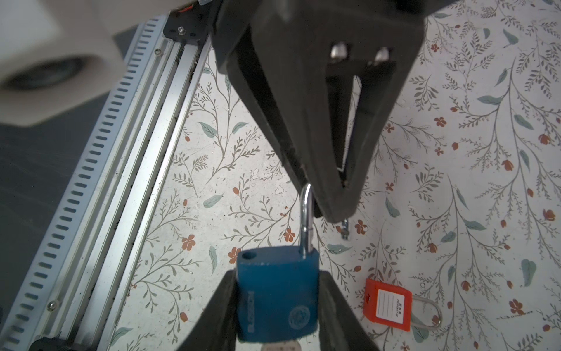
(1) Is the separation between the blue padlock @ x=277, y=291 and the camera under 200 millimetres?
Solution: yes
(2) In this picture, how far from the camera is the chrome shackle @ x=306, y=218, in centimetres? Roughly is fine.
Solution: Maybe 9 centimetres.
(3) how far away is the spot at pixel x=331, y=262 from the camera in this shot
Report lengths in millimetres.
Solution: Its depth is about 252 millimetres.
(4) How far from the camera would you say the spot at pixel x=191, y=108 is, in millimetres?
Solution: It's 304 millimetres away.
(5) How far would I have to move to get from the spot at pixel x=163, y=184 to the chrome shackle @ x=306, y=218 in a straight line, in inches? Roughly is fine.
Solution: About 10 inches apart.
